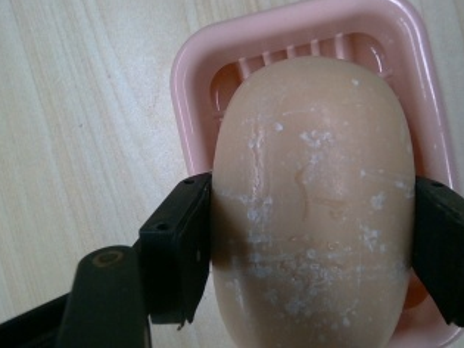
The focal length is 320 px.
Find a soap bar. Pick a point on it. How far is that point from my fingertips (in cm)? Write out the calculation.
Where the fingertips would meet: at (301, 195), depth ~ 11.2 cm
Soap bar: at (313, 173), depth ~ 6.8 cm
Forward = object depth - fingertip depth = 6.8 - 11.2 = -4.4 cm
Right of the fingertips ~ -0.1 cm
Down from the fingertips ~ -0.8 cm
Distance = sqrt(forward**2 + right**2 + down**2) = sqrt((-4.4)**2 + (-0.1)**2 + (-0.8)**2) = 4.5 cm
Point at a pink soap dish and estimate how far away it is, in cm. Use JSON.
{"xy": [363, 28], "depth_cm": 9.7}
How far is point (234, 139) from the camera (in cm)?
7.3
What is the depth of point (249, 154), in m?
0.070
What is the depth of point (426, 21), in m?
0.125
